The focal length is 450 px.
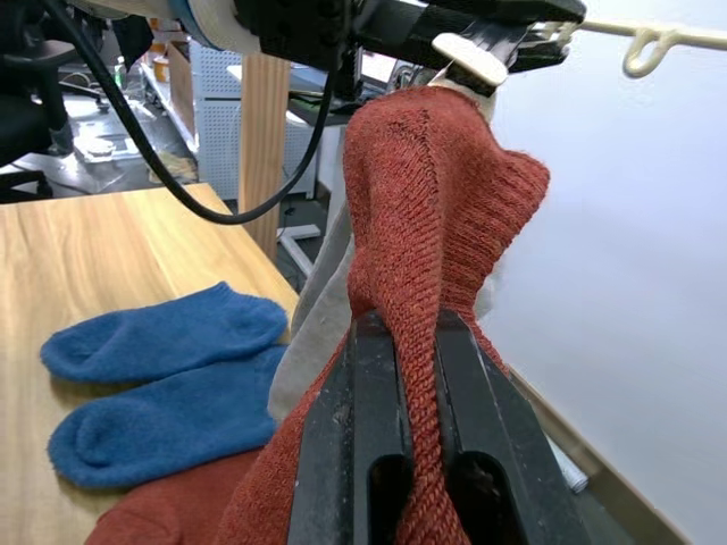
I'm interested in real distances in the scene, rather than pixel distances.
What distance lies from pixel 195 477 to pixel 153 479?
2.3 centimetres

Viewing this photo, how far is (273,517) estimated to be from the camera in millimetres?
90

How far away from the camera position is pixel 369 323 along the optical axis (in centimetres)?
7.8

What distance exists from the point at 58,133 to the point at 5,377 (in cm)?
118.9

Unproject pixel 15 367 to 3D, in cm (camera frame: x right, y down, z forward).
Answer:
(-24.3, 6.7, 30.4)

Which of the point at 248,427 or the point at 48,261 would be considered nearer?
the point at 248,427

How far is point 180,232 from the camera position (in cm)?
48.0

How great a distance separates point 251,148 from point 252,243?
102 mm

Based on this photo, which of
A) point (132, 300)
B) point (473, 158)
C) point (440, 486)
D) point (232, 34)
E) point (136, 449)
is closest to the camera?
point (440, 486)

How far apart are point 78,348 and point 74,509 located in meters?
0.112

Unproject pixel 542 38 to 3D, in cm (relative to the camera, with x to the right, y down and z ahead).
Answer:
(6.1, -8.0, 14.9)

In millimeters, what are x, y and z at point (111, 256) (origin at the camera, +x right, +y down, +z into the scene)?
(-246, -15, 428)

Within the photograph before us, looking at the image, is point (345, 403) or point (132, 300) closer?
point (345, 403)

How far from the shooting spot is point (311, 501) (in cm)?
5.5

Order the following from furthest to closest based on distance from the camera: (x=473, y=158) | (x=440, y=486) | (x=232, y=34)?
1. (x=232, y=34)
2. (x=473, y=158)
3. (x=440, y=486)

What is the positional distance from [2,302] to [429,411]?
41.7 centimetres

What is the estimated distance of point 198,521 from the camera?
22.9 centimetres

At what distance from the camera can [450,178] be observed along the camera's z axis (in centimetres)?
9.7

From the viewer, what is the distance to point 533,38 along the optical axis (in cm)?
14.9

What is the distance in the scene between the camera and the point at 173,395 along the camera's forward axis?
0.296 metres

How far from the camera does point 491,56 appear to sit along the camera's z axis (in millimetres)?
119

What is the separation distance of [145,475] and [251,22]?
0.236m

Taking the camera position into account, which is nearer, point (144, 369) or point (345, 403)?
point (345, 403)
